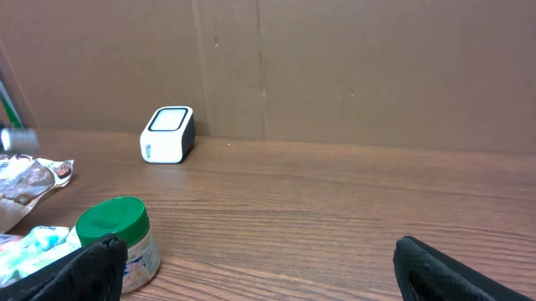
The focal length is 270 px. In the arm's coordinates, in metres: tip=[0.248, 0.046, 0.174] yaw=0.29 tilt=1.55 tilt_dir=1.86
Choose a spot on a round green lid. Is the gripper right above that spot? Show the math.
Round green lid: at (118, 216)
Spot straight below the gripper: below the picture
Gap right in the picture ~ -0.156 m
Gap up in the picture ~ 0.148 m
Picture right, in the arm's axes = (cos(yaw), sin(yaw)) = (cos(0.29), sin(0.29)) = (0.958, 0.286)
Picture up, in the arm's axes = (-sin(yaw), cos(yaw)) = (-0.286, 0.958)
Move = gap right * picture right + gap up * picture up = -0.156 * (0.958, 0.286) + 0.148 * (-0.286, 0.958) = (-0.192, 0.097) m
New position = tip + move = (0.248, 0.046) + (-0.192, 0.097) = (0.056, 0.143) m
Distance to move = sqrt((-0.192)**2 + 0.097**2) = 0.215 m
Lined up (within 0.02 m)? 0.215 >= 0.02, so no
